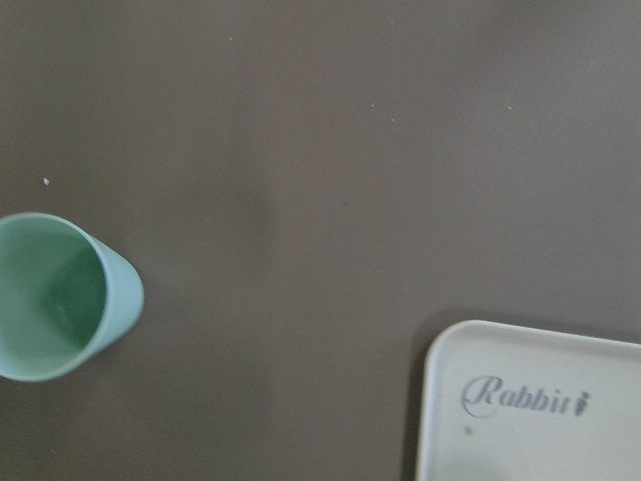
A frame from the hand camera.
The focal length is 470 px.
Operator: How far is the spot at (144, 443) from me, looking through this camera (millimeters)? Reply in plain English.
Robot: From the viewpoint of this photo, the spot at (144, 443) is 299 millimeters away.
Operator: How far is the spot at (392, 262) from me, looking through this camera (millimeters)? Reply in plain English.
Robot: From the viewpoint of this photo, the spot at (392, 262) is 320 millimeters away.
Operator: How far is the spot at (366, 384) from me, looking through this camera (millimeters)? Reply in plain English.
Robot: From the viewpoint of this photo, the spot at (366, 384) is 309 millimeters away.
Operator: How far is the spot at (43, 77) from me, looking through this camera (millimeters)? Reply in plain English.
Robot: From the viewpoint of this photo, the spot at (43, 77) is 325 millimeters away.
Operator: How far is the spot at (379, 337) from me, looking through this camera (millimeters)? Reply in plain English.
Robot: From the viewpoint of this photo, the spot at (379, 337) is 314 millimeters away.
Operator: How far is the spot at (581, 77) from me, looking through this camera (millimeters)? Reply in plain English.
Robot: From the viewpoint of this photo, the spot at (581, 77) is 343 millimeters away.
